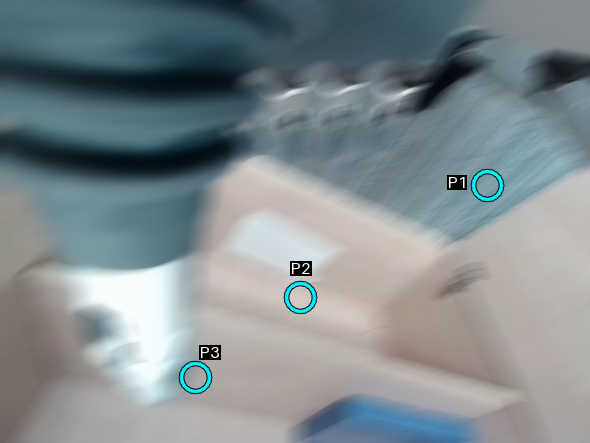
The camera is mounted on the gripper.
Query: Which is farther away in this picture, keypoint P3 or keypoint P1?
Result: When keypoint P3 and keypoint P1 are compared by camera distance, the farther is keypoint P1.
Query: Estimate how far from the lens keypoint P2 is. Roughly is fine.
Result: Keypoint P2 appears at a camera distance of 687 mm.
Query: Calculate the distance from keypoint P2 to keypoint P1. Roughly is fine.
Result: distance from keypoint P2 to keypoint P1 is roughly 543 mm
